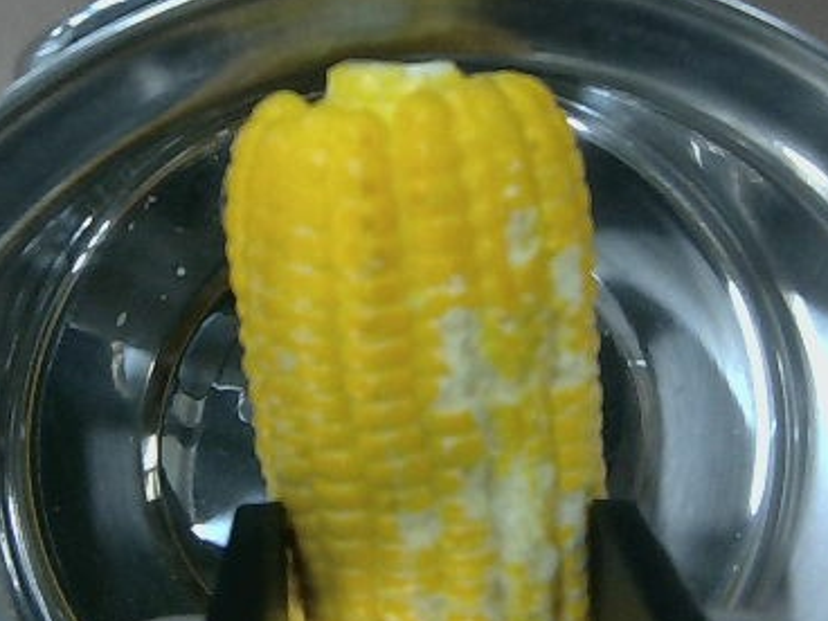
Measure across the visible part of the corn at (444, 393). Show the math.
Physical span ≈ 5.1 cm
Opposite edges: (255, 403), (596, 386)
Span in pixels = √((596 − 255)² + (403 − 386)²) = 341 px
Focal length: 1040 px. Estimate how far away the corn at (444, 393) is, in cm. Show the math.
Depth = focal length × physical span / span in pixels = 1040 × 5.1 / 341 = 15.6 cm
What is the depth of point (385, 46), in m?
0.178
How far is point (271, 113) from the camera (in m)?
0.154
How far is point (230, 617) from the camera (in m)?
0.122
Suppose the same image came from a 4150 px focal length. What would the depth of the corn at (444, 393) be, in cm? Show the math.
Depth = focal length × physical span / span in pixels = 4150 × 5.1 / 341 = 62.1 cm
